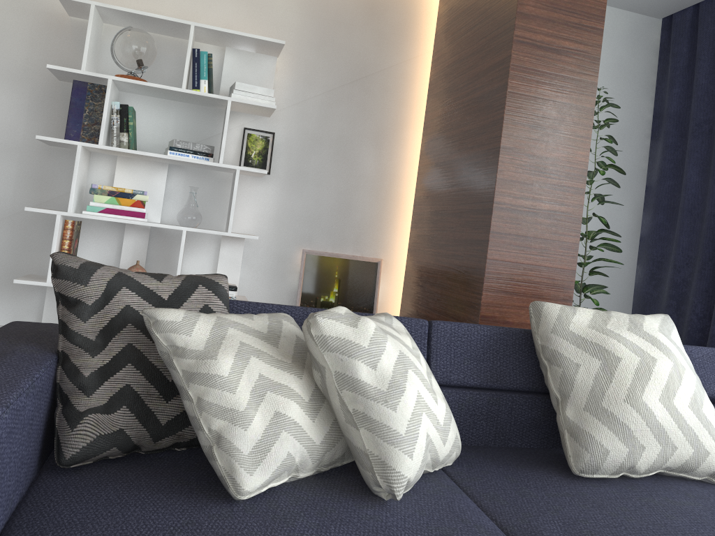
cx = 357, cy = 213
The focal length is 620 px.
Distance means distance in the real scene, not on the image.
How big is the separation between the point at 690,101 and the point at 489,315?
2269 millimetres

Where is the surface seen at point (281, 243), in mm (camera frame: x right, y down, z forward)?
(-454, 184, 3658)

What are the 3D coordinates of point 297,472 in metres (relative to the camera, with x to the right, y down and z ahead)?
(-0.11, 0.49, 1.16)

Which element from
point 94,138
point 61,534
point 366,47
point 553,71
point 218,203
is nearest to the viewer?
point 61,534

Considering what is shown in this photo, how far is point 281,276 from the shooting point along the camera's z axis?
366 cm

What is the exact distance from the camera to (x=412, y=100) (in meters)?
3.88

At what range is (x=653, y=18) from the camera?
13.8ft

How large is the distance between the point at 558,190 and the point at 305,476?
6.63 ft

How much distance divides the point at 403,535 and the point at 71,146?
9.35 feet

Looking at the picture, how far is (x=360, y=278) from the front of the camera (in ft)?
12.3

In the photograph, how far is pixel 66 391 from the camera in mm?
1152

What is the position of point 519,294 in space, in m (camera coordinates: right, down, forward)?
(0.72, 0.37, 2.76)

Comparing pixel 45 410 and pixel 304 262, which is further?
pixel 304 262

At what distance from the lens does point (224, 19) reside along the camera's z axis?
3.59 meters

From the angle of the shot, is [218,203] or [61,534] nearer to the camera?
[61,534]

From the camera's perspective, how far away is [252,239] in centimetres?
331

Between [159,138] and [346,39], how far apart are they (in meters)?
1.26

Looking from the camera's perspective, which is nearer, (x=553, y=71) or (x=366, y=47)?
(x=553, y=71)

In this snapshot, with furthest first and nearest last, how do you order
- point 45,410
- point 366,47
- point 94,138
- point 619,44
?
point 619,44 > point 366,47 > point 94,138 > point 45,410

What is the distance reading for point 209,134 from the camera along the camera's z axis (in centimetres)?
356

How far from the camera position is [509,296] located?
2.75m

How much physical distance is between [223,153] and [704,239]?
9.17 feet

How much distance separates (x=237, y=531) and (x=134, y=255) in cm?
270
